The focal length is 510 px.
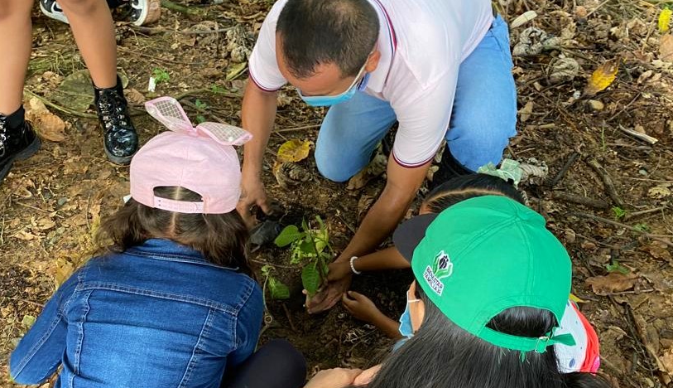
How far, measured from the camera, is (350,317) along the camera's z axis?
7.76ft

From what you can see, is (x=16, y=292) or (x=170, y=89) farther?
(x=170, y=89)

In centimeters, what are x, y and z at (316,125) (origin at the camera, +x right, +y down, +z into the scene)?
(-12, -41, 306)

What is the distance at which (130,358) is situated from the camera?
135 centimetres

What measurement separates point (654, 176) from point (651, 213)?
298 mm

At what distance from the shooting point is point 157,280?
1.43m

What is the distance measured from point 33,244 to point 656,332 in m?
2.91

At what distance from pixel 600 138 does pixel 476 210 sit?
227 centimetres

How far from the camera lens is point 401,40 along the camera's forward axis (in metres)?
1.88

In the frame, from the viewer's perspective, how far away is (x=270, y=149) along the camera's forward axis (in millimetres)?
2913

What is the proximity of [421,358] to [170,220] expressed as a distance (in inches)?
32.2

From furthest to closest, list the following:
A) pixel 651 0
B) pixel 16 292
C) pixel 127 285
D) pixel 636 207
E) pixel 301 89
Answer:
pixel 651 0 > pixel 636 207 > pixel 16 292 > pixel 301 89 > pixel 127 285

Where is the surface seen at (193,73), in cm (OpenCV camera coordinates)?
(-91, -76, 321)

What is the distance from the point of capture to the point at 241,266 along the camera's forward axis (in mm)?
1637

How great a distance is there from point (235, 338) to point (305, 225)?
0.81m

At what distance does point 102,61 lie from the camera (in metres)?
2.41

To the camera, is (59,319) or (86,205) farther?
(86,205)

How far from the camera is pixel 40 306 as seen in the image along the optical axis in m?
2.20

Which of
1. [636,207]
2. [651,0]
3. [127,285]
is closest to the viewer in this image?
[127,285]

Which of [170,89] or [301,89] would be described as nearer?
[301,89]

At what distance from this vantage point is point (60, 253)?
7.69 feet

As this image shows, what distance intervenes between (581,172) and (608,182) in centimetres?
15

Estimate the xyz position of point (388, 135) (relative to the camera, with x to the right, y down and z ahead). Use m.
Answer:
(0.31, -0.35, 3.02)
